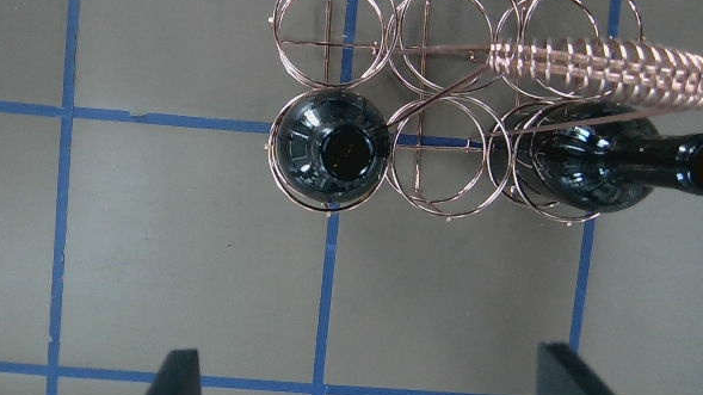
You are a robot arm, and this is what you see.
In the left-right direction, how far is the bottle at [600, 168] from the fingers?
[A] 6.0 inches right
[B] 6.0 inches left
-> A
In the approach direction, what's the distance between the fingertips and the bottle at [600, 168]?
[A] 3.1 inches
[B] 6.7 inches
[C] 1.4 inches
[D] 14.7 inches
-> B
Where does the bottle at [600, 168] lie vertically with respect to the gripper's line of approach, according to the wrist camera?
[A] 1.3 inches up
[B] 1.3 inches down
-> A
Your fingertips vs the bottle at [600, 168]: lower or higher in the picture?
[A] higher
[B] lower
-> B
